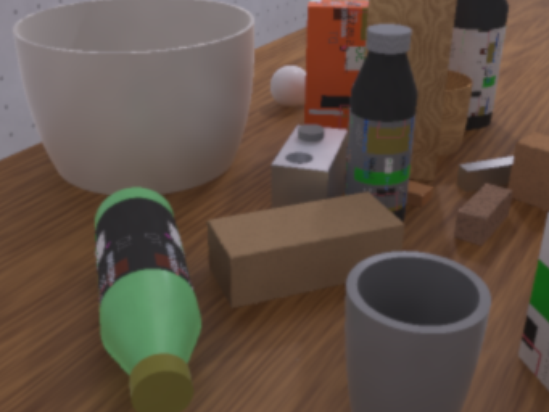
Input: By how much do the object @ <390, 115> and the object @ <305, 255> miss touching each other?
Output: 0.012 meters
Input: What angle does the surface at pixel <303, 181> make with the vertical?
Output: 0°
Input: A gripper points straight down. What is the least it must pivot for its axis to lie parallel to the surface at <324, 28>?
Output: 0°
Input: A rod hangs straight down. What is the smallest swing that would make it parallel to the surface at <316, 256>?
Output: 0°
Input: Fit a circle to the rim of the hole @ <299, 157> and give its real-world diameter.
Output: 0.021 meters
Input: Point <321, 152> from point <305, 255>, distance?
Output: 0.110 meters
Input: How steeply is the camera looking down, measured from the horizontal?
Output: 28°
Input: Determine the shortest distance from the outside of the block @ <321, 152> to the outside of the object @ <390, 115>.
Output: 0.006 meters
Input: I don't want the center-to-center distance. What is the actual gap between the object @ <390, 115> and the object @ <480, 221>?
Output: 0.041 meters
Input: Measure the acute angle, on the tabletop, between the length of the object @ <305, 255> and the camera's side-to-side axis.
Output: 21°
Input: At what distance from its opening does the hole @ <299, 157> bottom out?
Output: 0.009 meters
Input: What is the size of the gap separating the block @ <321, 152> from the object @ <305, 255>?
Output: 0.011 meters
